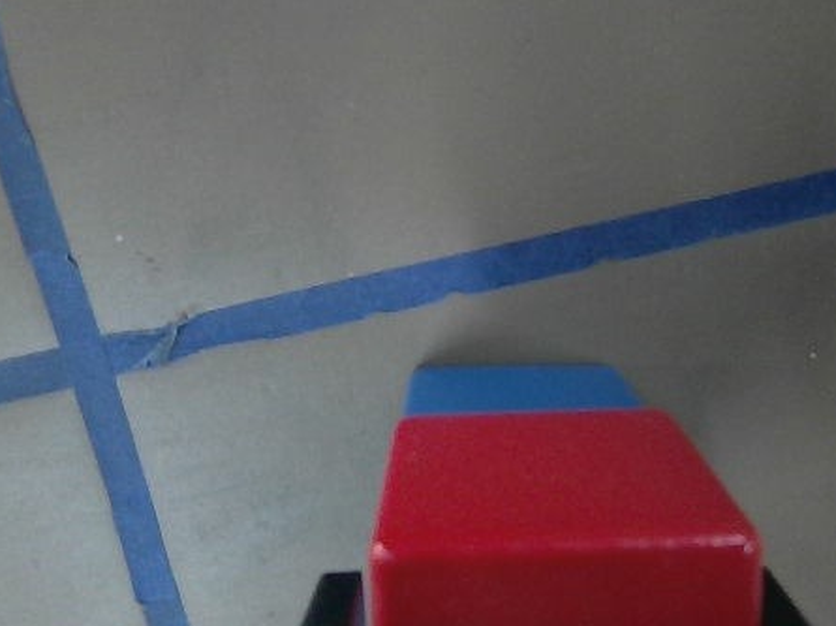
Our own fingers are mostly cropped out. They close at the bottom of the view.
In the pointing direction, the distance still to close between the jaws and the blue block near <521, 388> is 3.4 cm.
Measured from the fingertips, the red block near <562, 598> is 5.4 cm away.
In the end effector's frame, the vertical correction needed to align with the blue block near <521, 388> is 3.4 cm up.
